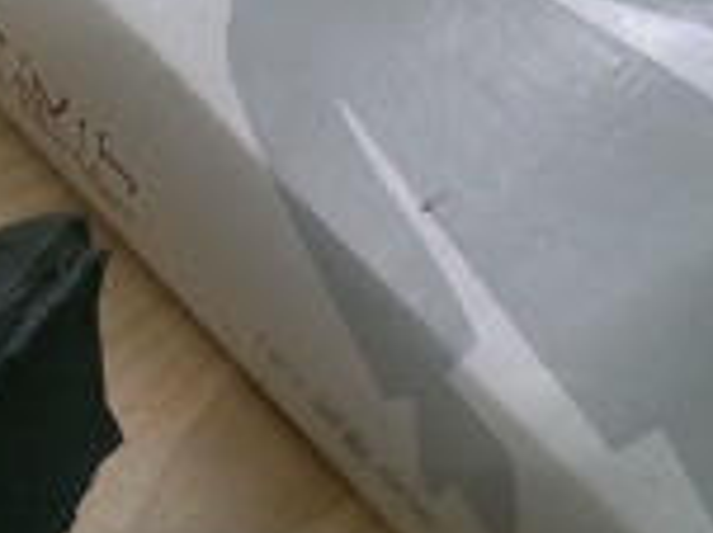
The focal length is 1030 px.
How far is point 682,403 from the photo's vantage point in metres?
0.09

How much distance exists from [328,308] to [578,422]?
3.1 centimetres

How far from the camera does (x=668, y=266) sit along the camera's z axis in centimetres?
9.9

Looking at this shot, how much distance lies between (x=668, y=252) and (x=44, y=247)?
2.29 inches

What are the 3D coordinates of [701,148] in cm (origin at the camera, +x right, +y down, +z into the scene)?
(3.6, -1.2, 10.7)

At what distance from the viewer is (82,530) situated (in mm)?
124

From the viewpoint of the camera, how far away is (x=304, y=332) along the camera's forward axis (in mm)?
116

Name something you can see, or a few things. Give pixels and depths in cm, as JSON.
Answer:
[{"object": "book", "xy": [550, 120], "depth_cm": 10.5}]

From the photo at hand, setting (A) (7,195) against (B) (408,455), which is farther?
(A) (7,195)

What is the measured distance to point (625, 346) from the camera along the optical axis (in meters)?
0.09

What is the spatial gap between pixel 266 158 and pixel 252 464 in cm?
4.3

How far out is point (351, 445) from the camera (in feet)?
0.39

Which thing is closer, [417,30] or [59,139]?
[417,30]

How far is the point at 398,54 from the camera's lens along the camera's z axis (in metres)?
0.11

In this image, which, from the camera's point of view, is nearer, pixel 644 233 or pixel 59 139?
pixel 644 233

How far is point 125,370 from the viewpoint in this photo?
0.14m

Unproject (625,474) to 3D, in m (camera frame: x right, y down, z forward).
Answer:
(0.024, 0.019, 0.093)

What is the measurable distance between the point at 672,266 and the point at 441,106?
0.091 feet
